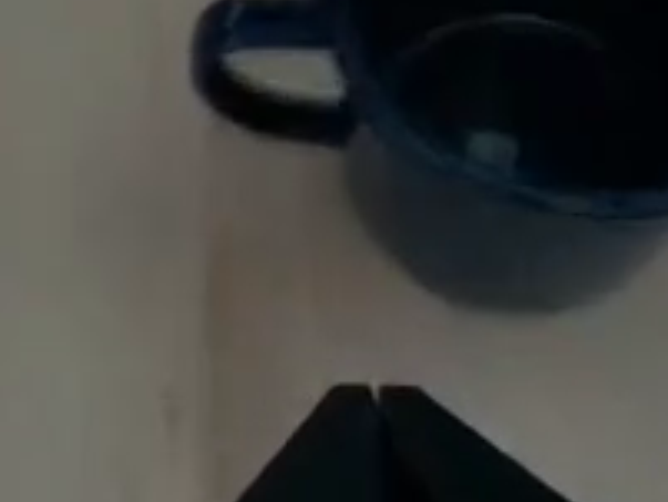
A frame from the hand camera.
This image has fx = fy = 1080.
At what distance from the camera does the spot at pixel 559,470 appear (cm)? 26.3 cm.
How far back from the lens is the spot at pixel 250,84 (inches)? 11.5 in.
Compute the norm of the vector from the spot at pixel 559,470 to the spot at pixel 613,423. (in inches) 0.7 in.
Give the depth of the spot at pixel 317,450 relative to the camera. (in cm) 8.8 cm.
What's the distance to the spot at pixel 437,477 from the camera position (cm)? 8.3 cm.
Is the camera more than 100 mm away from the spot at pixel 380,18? Yes.
